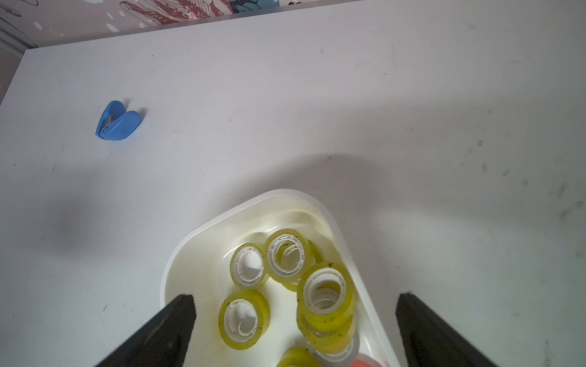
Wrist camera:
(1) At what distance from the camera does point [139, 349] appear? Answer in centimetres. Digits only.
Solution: 6
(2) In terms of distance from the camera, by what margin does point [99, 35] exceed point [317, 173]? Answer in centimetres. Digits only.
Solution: 22
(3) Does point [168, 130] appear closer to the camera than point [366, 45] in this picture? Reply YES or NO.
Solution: NO
